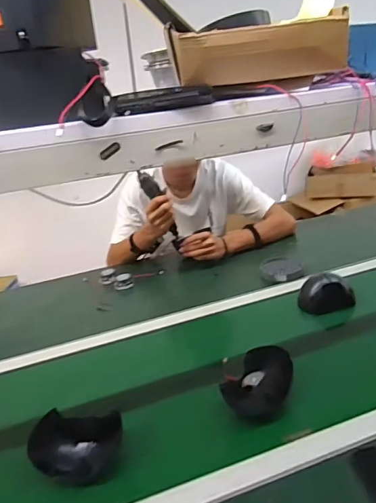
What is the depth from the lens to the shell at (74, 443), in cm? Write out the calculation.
Edges: (26, 446), (121, 446)
Actual span parallel to the image plane ≈ 14.0 cm
Span in the image = 121 − 26 = 95 px
Focal length ≈ 430 px
Distance = focal length × actual span ÷ span in the image = 430 × 14.0 ÷ 95 = 63.4 cm
